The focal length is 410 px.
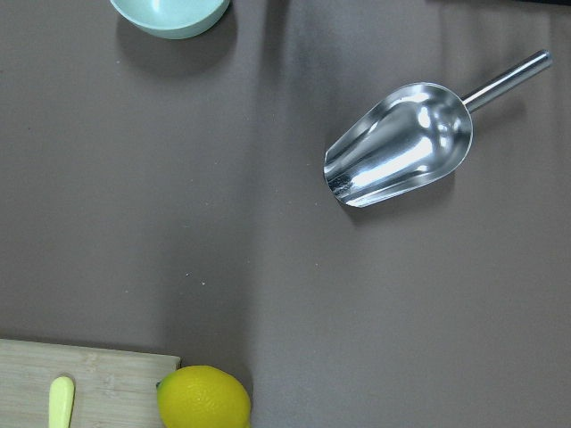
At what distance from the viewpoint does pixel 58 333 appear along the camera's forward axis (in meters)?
0.42

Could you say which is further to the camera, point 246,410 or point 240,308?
point 240,308

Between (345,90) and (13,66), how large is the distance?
36.7 centimetres

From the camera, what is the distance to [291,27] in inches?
17.90

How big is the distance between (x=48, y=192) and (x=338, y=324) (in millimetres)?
334

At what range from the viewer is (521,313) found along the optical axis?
16.26 inches

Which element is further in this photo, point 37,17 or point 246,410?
point 37,17

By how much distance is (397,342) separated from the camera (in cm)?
41.2

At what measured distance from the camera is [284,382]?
409mm

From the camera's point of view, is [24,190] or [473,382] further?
[24,190]

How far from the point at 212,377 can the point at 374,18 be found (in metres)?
0.41

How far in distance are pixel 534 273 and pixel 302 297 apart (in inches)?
9.34

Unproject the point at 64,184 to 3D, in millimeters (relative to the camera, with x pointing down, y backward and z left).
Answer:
(-30, -438, 235)

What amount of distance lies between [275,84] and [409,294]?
0.860 ft

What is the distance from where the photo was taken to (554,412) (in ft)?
1.32

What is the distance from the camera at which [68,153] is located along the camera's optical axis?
0.44 meters

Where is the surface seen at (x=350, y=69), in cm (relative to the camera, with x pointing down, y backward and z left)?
(-15.6, -44.7, -6.9)

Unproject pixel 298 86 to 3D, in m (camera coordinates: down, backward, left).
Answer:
(-0.136, -0.446, -0.013)

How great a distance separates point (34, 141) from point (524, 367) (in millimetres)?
558

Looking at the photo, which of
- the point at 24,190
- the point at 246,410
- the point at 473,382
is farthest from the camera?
the point at 24,190

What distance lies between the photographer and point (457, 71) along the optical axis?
445 mm

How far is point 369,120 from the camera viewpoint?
41.2 cm

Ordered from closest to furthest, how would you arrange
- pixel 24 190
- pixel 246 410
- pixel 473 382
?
pixel 246 410 → pixel 473 382 → pixel 24 190
